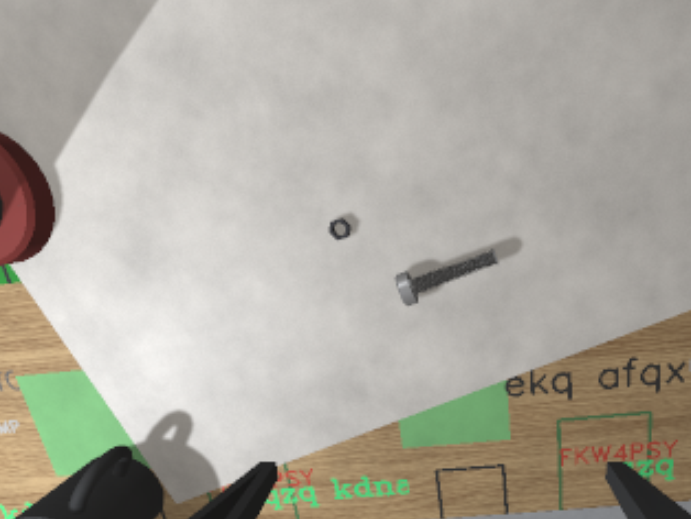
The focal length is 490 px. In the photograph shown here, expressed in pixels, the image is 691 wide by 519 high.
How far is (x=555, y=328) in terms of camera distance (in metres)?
0.329

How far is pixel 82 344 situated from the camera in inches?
16.04

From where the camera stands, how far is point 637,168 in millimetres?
307

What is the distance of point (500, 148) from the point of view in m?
0.324

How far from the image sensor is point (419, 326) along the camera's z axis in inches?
13.80

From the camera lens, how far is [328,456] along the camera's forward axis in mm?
380

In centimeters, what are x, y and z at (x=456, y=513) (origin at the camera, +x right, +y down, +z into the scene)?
(9.2, 20.8, 36.4)

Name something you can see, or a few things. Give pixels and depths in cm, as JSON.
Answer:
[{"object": "bolt", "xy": [441, 275], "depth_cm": 32.7}]

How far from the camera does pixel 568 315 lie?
32.6 centimetres

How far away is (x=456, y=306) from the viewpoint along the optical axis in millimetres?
343
